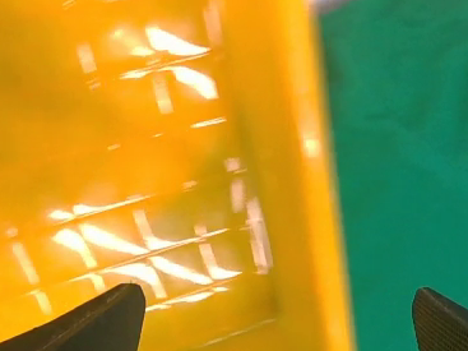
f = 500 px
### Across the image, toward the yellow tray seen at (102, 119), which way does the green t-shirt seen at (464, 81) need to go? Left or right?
left

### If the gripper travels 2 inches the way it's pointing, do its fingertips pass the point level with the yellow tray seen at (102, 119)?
no

